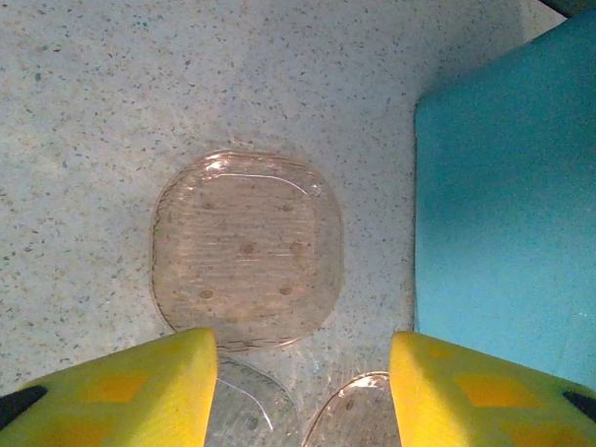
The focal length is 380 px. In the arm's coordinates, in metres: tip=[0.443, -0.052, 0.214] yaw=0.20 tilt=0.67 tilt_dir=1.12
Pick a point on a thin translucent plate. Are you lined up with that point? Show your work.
Thin translucent plate: at (248, 227)
Spot straight below the gripper: (184, 268)
Error right in the picture ≈ 0.047 m
Error up in the picture ≈ 0.029 m
Picture right, in the arm's axes = (cos(yaw), sin(yaw)) = (cos(0.20), sin(0.20)) = (0.980, 0.199)
Picture up, in the arm's axes = (-sin(yaw), cos(yaw)) = (-0.199, 0.980)
Move = error right × picture right + error up × picture up = 0.047 × (0.980, 0.199) + 0.029 × (-0.199, 0.980) = (0.040, 0.038) m
New position = tip + move = (0.443, -0.052) + (0.040, 0.038) = (0.483, -0.014) m
Distance to move = √(0.040² + 0.038²) = 0.055 m
Lined up (within 0.02 m)? 0.055 ≥ 0.02, so no
